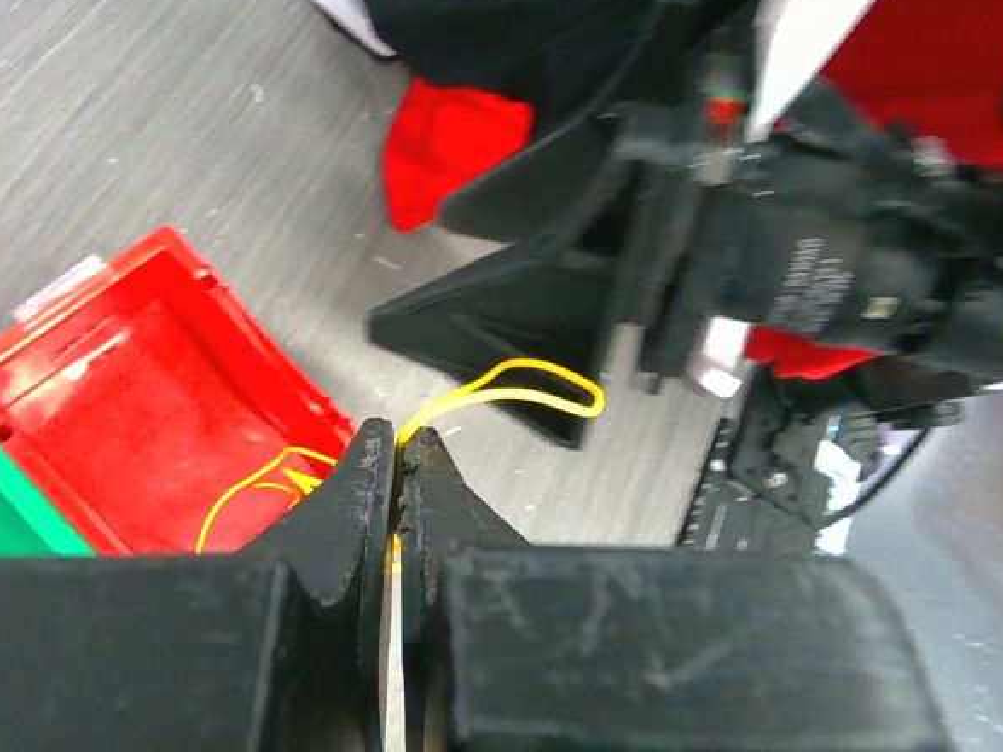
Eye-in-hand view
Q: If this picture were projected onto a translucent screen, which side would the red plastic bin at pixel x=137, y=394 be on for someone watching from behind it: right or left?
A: Right
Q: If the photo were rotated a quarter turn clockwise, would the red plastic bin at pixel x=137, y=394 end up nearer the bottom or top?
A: Top
